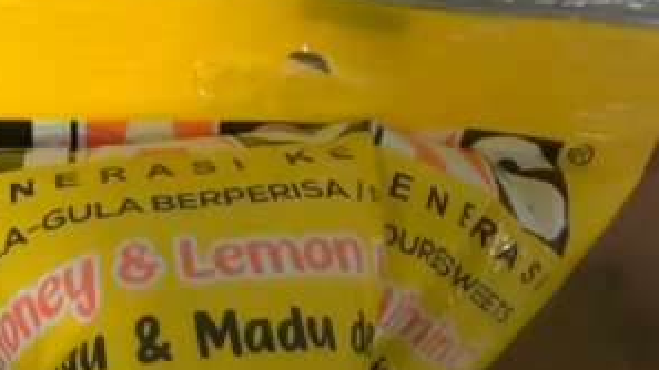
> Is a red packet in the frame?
Nope.
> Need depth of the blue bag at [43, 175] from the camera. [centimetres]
Not visible.
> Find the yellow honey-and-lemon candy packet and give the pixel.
[234, 173]
